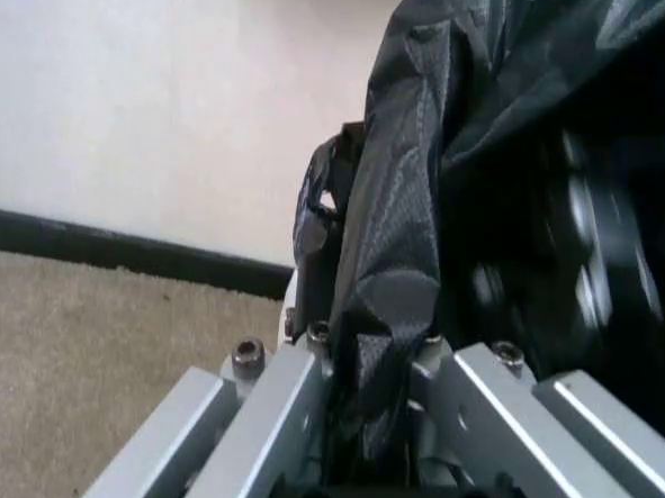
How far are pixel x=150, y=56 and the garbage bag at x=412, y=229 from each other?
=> 16.5 inches.
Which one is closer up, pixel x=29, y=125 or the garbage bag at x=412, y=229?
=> The garbage bag at x=412, y=229.
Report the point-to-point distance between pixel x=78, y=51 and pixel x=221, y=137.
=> 6.6 inches.
